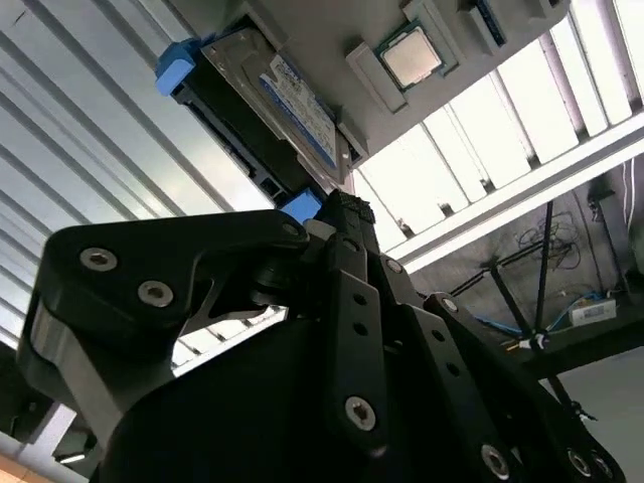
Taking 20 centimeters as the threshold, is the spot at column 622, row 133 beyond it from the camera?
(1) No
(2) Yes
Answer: (2)
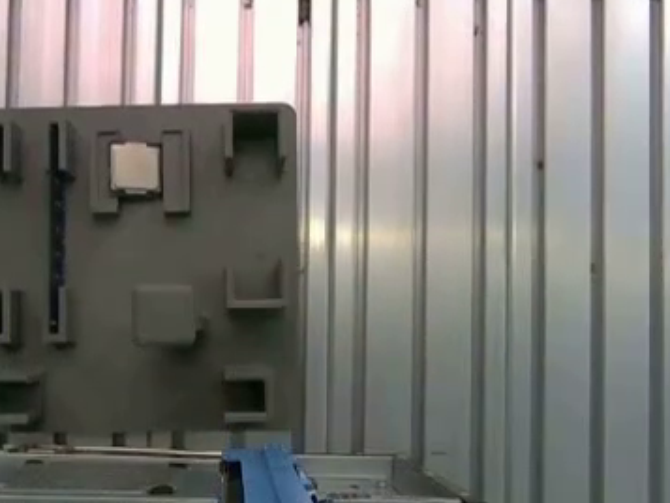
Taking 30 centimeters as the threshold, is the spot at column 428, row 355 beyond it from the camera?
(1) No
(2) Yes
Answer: (2)
